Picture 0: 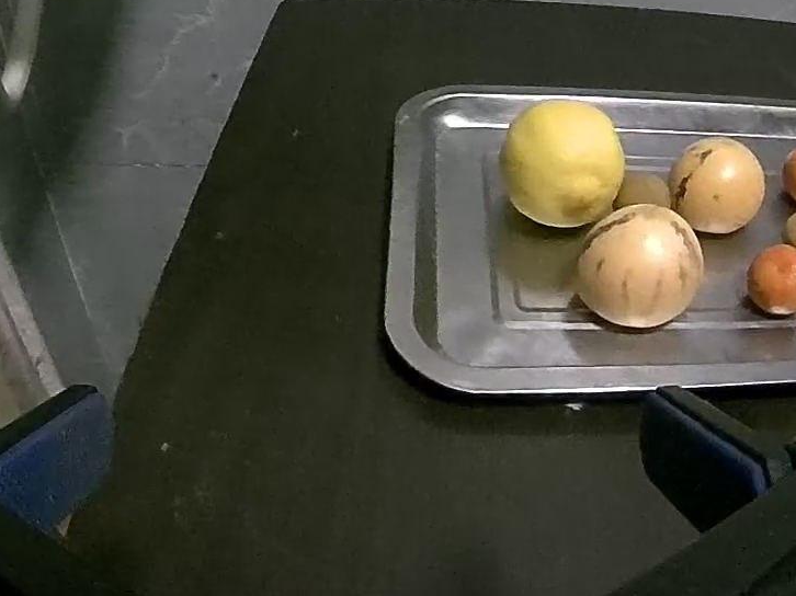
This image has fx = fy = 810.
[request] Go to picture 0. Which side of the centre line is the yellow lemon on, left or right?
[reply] right
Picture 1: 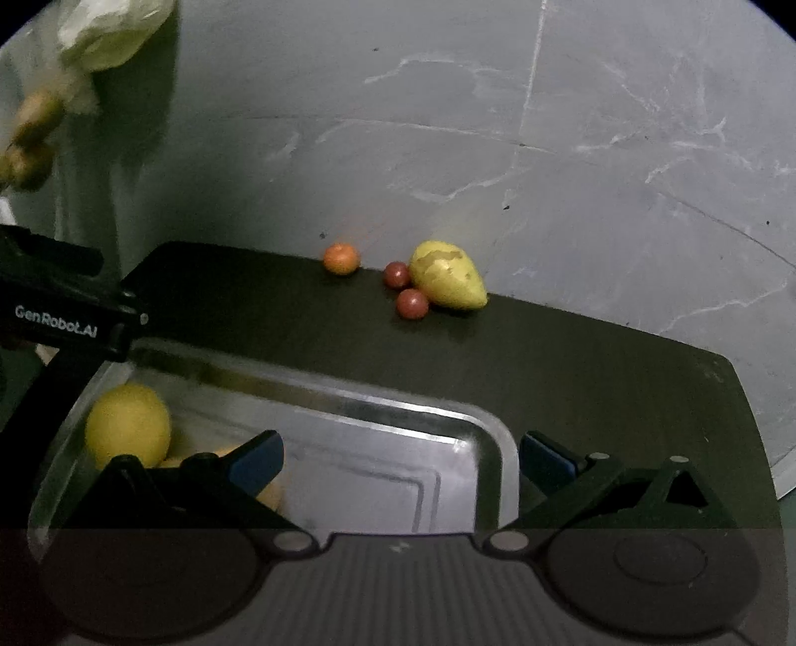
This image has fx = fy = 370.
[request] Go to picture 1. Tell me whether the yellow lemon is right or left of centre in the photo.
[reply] left
